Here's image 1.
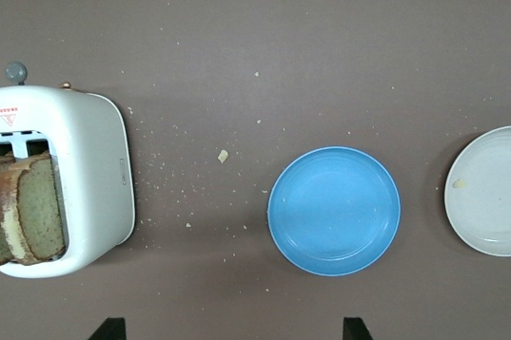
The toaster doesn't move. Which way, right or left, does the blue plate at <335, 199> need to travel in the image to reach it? Left
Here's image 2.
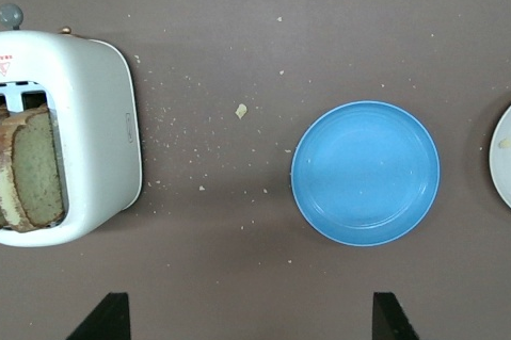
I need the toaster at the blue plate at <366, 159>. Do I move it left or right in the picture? Right
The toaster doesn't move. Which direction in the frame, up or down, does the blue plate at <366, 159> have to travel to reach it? Up
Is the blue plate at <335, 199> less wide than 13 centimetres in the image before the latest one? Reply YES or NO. NO
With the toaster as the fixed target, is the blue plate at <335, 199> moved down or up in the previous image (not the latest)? Up
